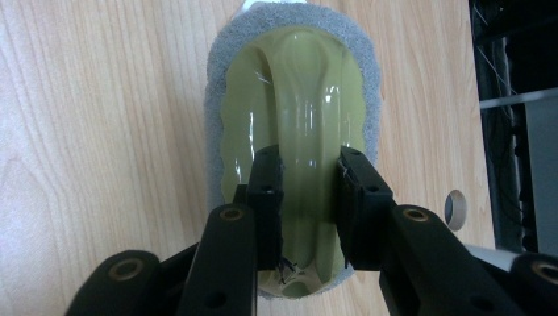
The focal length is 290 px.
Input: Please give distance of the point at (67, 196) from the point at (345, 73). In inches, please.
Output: 6.1 in
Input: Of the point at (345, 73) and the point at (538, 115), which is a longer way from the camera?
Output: the point at (538, 115)
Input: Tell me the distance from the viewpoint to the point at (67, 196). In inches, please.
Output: 6.0 in
